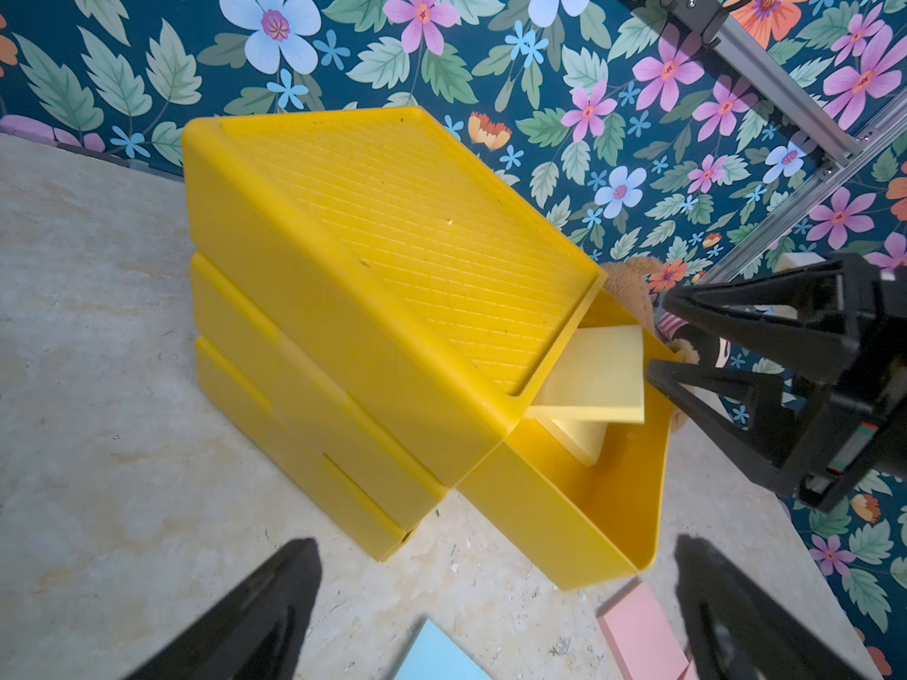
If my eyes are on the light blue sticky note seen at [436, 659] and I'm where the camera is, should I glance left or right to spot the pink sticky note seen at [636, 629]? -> right
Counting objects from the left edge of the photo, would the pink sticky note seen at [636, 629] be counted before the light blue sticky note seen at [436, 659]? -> no
